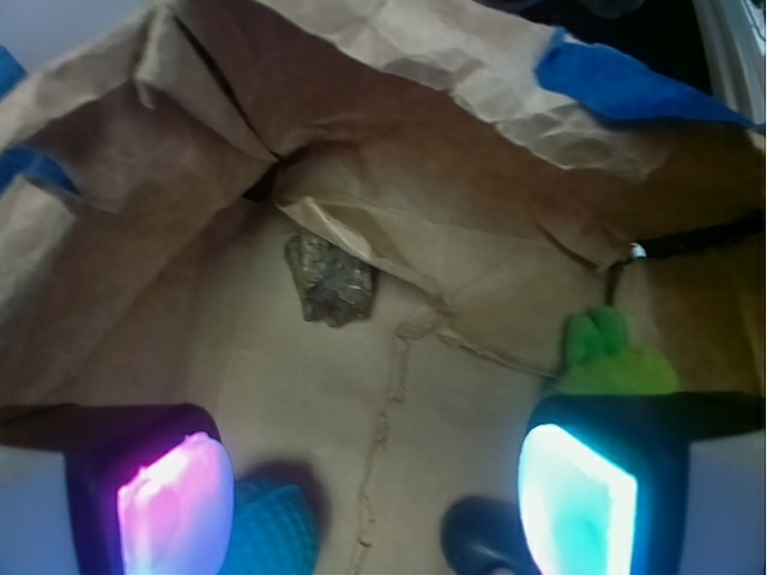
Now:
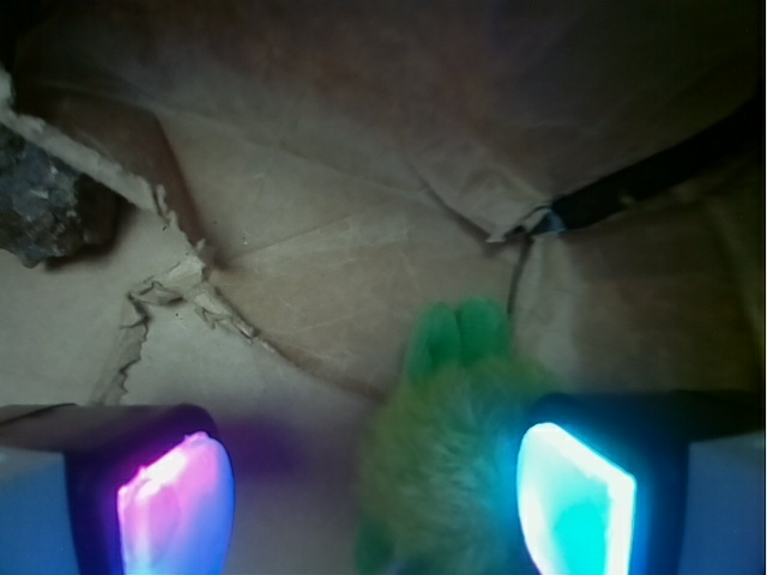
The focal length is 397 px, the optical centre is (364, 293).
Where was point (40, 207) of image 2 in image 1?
[357, 295]
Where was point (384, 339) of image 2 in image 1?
[542, 337]
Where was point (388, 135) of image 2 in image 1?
[520, 207]
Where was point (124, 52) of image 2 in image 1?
[347, 176]
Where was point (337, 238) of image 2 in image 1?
[499, 278]
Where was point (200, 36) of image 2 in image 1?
[395, 159]
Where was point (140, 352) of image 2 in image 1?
[407, 367]
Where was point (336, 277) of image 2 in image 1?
[505, 303]
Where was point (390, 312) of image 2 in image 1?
[541, 320]
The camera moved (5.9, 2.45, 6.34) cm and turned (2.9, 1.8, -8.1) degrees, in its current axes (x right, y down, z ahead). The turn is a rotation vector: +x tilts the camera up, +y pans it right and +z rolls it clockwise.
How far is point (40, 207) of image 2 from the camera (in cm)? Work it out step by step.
In image 1: (357, 295)
Lens distortion: too large to triangulate
Depth ≈ 7.6 cm
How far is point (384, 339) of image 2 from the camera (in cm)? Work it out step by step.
In image 1: (542, 337)
Lens distortion: small
With the camera's turn undone = (542, 337) rotated by (-2.9, -1.8, 8.1) degrees = (519, 380)
Disparity in x = 519 - 384 = 135 px
Pixels from centre = 519 - 364 = 155 px
Depth = (focal length * move right - pixels from centre * move ahead) / disparity = (397 * 5.9 - 155 * 6.34) / 135 = (2342.3 - 982.7) / 135 = 1359.6 / 135 = 10.1 cm
